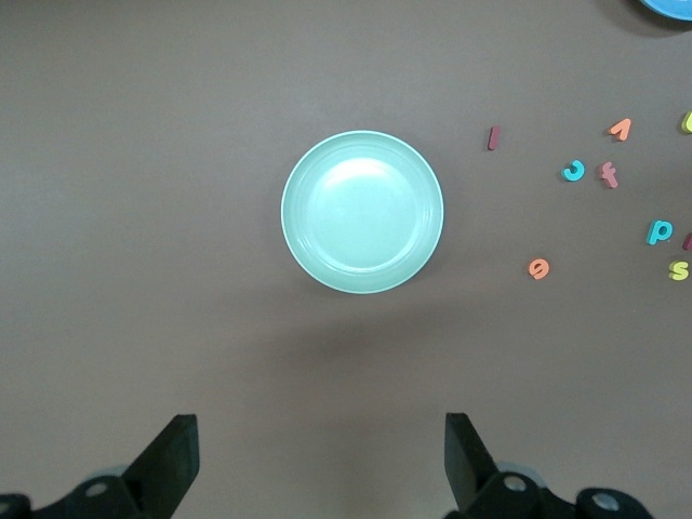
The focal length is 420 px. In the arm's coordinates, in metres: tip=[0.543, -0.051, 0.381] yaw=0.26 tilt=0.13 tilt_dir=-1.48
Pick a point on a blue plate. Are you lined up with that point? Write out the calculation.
Blue plate: pixel (361, 204)
Where the gripper would land: (347, 250)
Error right in the picture ≈ 0.018 m
Error up in the picture ≈ 0.057 m
Picture right, in the arm's axes = (cos(yaw), sin(yaw)) = (cos(0.26), sin(0.26)) = (0.966, 0.257)
Picture up, in the arm's axes = (-sin(yaw), cos(yaw)) = (-0.257, 0.966)
Move = error right × picture right + error up × picture up = 0.018 × (0.966, 0.257) + 0.057 × (-0.257, 0.966) = (0.003, 0.060) m
New position = tip + move = (0.543, -0.051) + (0.003, 0.060) = (0.546, 0.009) m
Distance to move = √(0.003² + 0.060²) = 0.060 m
Lined up (within 0.02 m)? 0.060 ≥ 0.02, so no
